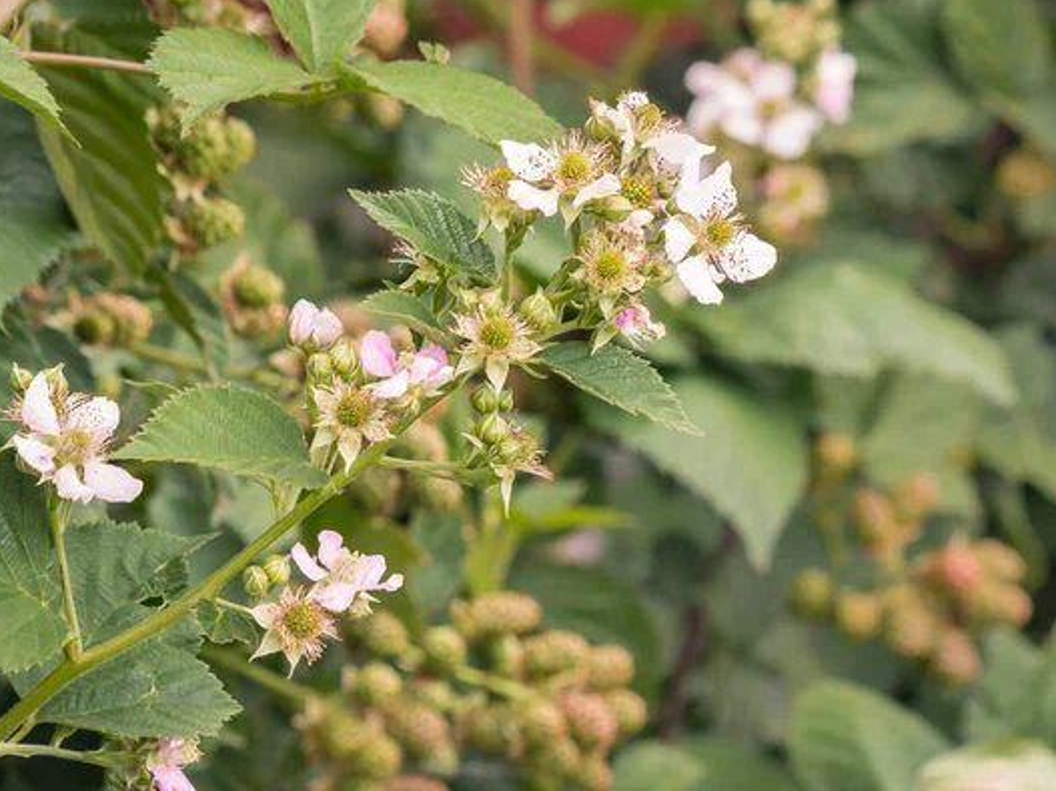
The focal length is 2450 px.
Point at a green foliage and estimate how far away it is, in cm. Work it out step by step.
Position in the image: (461, 99)
Edges: (351, 67), (558, 133)
Size in the image = √((558 - 351)² + (133 - 67)²) = 217 px
Actual size ≈ 3.9 cm
Distance from the camera = focal length · actual size / size in the image = 2450 · 3.9 / 217 = 44.0 cm
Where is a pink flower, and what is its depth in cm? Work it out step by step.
Position in the image: (71, 443)
Edges: (27, 391), (123, 501)
Size in the image = √((123 - 27)² + (501 - 391)²) = 146 px
Actual size ≈ 2.4 cm
Distance from the camera = focal length · actual size / size in the image = 2450 · 2.4 / 146 = 40.3 cm
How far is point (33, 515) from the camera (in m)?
0.41
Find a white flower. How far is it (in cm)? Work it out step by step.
Position in the image: (714, 239)
Edges: (698, 181), (720, 301)
Size in the image = √((720 - 698)² + (301 - 181)²) = 122 px
Actual size ≈ 2.1 cm
Distance from the camera = focal length · actual size / size in the image = 2450 · 2.1 / 122 = 42.2 cm
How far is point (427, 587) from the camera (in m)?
0.61
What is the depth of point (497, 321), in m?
0.40
